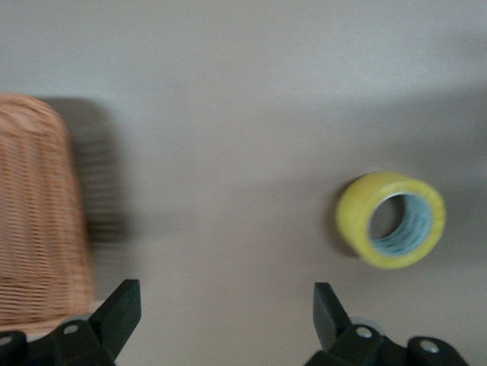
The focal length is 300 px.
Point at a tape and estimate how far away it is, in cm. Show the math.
Location: (358, 214)
Endpoints: (355, 181), (428, 253)
Span in pixels = sqrt((428 - 355)^2 + (253 - 181)^2) = 103 px
True span ≈ 12.1 cm
Depth = focal length * true span / span in pixels = 300 * 12.1 / 103 = 35.2 cm
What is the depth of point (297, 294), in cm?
39.7
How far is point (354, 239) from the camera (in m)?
0.34
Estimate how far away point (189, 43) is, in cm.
31.2
